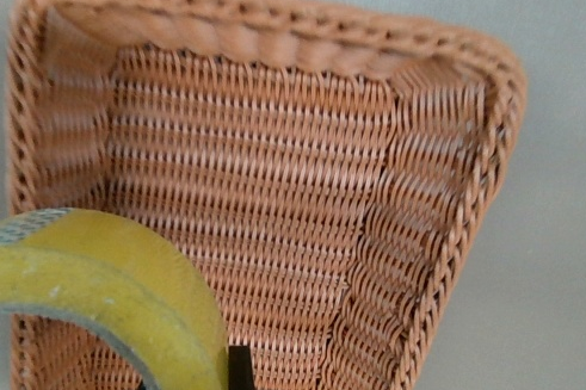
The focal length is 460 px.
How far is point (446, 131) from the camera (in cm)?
24.8
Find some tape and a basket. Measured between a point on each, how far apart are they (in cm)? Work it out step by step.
Tape: pixel (92, 270), depth ≈ 10.9 cm
Basket: pixel (318, 148), depth ≈ 28.3 cm
Gap across the image ≈ 9.9 cm
Depth gap = 28.3 - 10.9 = 17.4 cm
Distance = √(gap across the image² + depth gap²) = √(9.9² + 17.4²) = 20.0 cm
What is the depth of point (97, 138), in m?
0.274
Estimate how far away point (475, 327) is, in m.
0.335
